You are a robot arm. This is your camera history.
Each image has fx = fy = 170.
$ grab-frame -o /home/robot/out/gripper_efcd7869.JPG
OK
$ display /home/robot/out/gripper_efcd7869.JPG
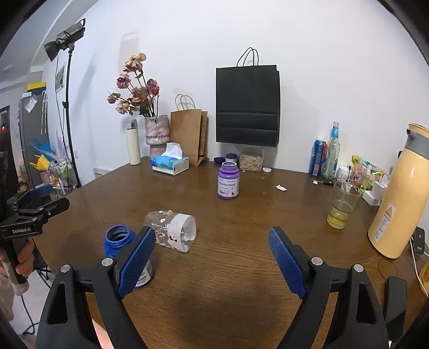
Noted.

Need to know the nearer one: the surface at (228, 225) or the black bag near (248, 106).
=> the surface at (228, 225)
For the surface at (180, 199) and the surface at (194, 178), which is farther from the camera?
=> the surface at (194, 178)
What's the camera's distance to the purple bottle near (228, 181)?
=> roughly 46.2 cm
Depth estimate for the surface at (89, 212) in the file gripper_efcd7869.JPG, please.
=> roughly 39.4 cm
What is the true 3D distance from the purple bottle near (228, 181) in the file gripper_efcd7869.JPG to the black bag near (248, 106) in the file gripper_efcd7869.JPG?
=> roughly 32.0 cm
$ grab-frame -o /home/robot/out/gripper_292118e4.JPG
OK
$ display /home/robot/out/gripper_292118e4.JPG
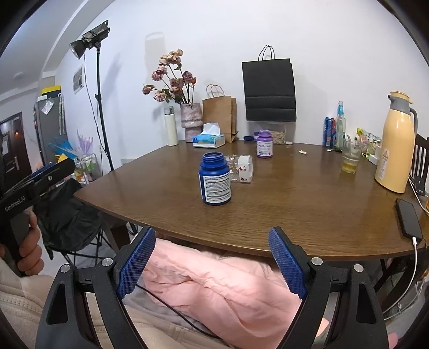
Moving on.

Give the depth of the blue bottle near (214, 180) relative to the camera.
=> roughly 31.4 cm
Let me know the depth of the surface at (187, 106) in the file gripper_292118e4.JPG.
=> roughly 87.7 cm
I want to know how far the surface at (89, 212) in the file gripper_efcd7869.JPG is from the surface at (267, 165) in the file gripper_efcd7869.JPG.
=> roughly 76.0 cm
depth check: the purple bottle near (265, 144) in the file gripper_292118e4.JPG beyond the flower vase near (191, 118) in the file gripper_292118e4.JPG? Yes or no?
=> no
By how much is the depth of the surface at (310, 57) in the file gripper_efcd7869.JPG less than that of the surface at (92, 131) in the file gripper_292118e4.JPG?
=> 104.6 cm
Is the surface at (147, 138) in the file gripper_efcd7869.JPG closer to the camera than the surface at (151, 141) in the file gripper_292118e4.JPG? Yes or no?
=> yes
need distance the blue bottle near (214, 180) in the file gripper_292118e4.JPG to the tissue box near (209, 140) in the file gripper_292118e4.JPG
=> roughly 50.1 cm
